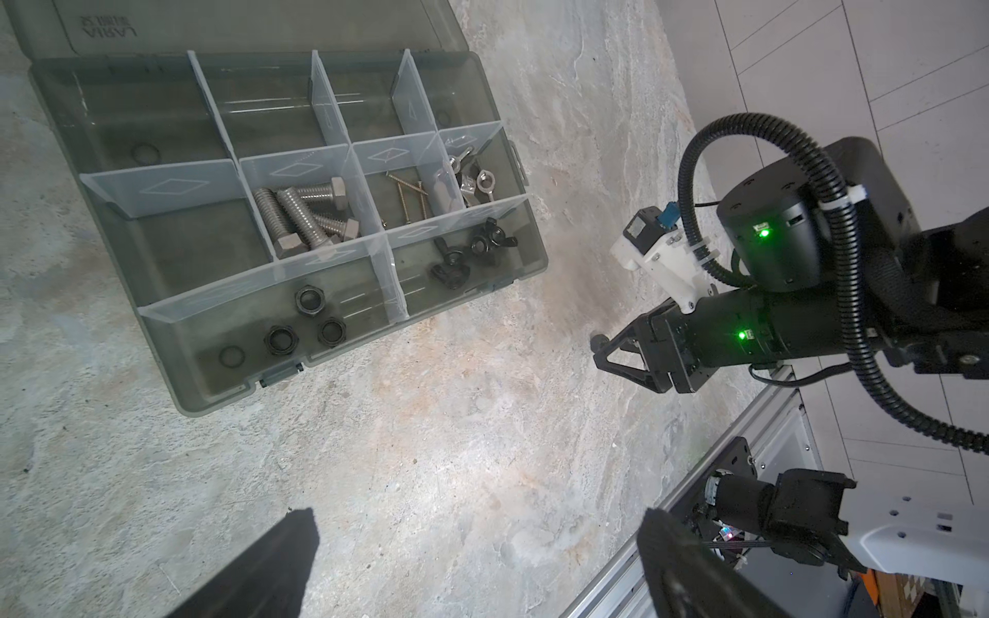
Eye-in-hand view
If you walked around to the far side and faced the camera, would the hex nut at pixel (310, 301) be on your right or left relative to the lid? -> left
With y growing downward, would a filter keeping objects whose y is greater than the y of the hex nut at pixel (310, 301) keep the lid? -> no
Were the lid moved across to the gripper's other side, would it appear right of the gripper in the image? -> yes
Suppose you trimmed away the right half of the picture. Would most of the grey-green organizer case at pixel (187, 130) remain? -> yes
